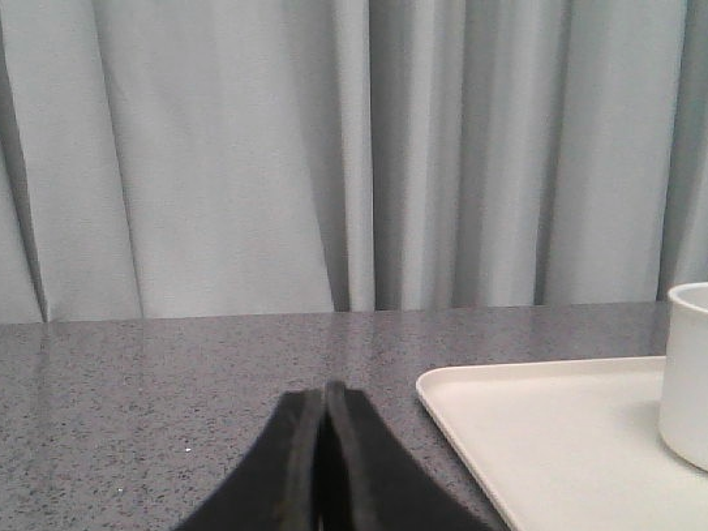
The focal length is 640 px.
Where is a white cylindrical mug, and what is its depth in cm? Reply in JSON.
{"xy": [699, 405], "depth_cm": 33.0}
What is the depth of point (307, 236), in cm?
63.3
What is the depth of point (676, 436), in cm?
34.8
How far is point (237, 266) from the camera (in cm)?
63.1
